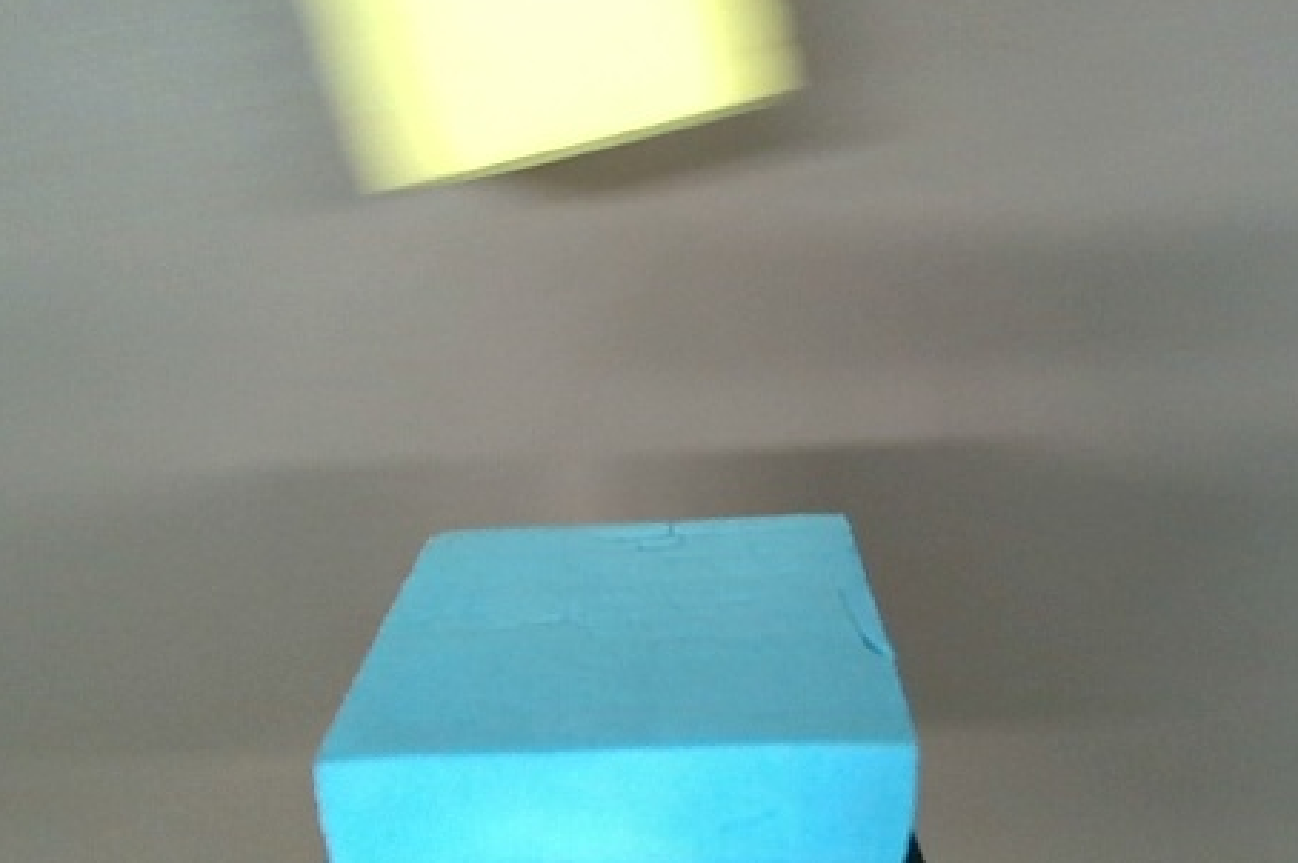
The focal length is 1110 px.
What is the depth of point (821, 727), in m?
0.12
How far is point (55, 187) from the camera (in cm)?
24.8
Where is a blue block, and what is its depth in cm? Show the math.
Position in the image: (616, 770)
Endpoints: (324, 833), (912, 806)
Size in the image = sqrt((912 - 324)**2 + (833 - 806)**2) = 589 px
Physical size ~ 6.2 cm
Depth = focal length * physical size / size in the image = 1110 * 6.2 / 589 = 11.7 cm
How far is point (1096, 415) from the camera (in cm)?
26.3
